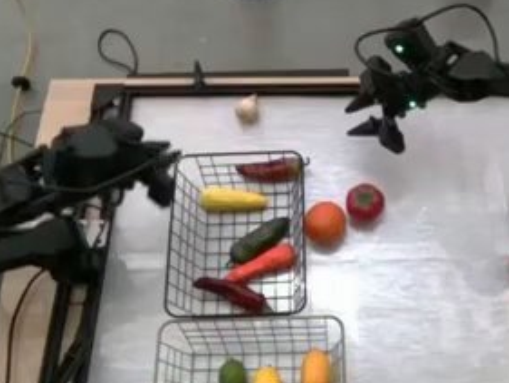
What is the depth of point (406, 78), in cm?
96.0
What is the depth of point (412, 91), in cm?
95.3
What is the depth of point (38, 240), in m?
0.901
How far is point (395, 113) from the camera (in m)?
0.989
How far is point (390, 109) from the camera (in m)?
0.982
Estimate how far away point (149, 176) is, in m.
0.844
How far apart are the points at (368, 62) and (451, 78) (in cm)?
19.6
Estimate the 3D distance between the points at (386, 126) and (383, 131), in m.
0.012
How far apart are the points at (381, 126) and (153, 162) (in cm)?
36.8
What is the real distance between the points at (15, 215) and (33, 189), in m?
0.039
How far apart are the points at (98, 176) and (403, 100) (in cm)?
49.0
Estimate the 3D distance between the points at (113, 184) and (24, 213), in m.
0.127
